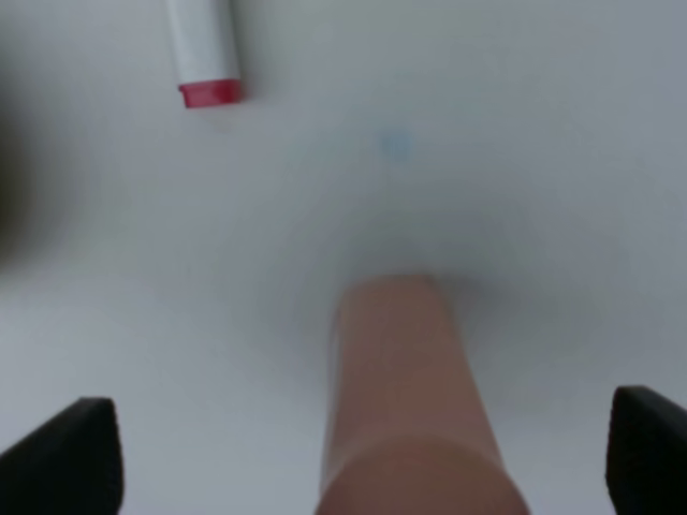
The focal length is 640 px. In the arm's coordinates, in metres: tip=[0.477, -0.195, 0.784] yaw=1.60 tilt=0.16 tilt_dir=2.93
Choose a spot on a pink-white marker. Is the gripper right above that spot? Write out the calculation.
Pink-white marker: pixel (201, 21)
Spot straight below the gripper: (351, 330)
Offset right in the image ≈ -0.035 m
Offset up in the image ≈ 0.076 m
Image right, in the arm's axes = (cos(yaw), sin(yaw)) = (cos(1.60), sin(1.60)) = (-0.029, 1.000)
Image up, in the arm's axes = (-sin(yaw), cos(yaw)) = (-1.000, -0.029)
Move = offset right × image right + offset up × image up = -0.035 × (-0.029, 1.000) + 0.076 × (-1.000, -0.029) = (-0.075, -0.037) m
New position = tip + move = (0.477, -0.195) + (-0.075, -0.037) = (0.402, -0.232) m
Distance to move = √((-0.075)² + (-0.037)²) = 0.084 m
Lined up (within 0.02 m)? 0.084 ≥ 0.02, so no
